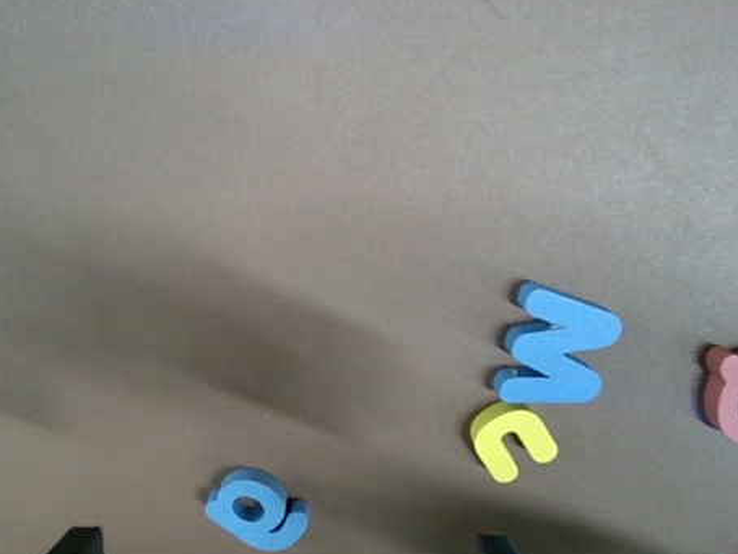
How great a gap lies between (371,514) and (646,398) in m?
0.101

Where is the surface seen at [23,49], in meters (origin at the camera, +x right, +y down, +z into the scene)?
(-0.094, -0.062, 0.169)

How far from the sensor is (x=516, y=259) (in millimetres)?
194

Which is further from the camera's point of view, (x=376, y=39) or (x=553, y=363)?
(x=553, y=363)

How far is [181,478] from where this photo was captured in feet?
0.690

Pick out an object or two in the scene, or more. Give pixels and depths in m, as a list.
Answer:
- small blue letter (257, 507): 0.214 m

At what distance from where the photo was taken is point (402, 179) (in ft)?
0.608

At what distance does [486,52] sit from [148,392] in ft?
0.474

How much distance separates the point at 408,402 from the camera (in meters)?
0.206

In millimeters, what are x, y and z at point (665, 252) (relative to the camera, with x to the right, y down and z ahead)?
(89, -7, 196)

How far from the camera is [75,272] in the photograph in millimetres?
187

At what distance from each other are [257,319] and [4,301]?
0.260 feet

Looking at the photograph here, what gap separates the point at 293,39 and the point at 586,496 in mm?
177

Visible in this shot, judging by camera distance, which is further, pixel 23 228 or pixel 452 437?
pixel 452 437

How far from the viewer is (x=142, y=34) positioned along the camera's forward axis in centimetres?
17.0

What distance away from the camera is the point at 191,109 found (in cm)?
17.6

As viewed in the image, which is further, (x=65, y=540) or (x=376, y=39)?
(x=376, y=39)

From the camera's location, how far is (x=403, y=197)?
187mm
